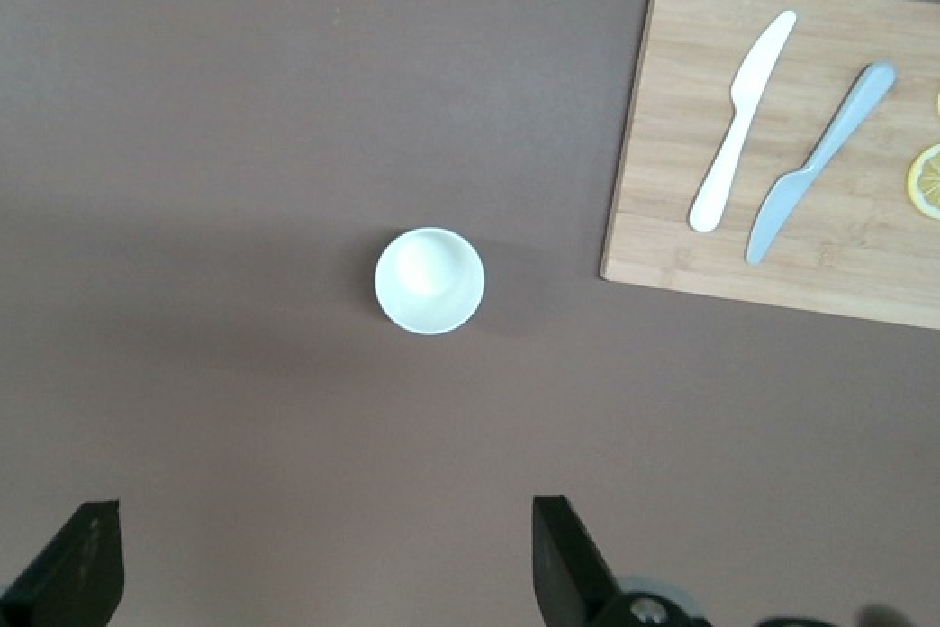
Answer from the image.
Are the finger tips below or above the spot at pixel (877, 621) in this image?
In the image, the finger tips are above the spot at pixel (877, 621).
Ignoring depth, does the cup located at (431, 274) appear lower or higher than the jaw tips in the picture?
In the picture, the cup located at (431, 274) appears higher than the jaw tips.
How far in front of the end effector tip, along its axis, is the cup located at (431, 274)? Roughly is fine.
About 38 centimetres, forward only.
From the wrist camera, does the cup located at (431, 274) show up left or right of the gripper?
Easy: right.
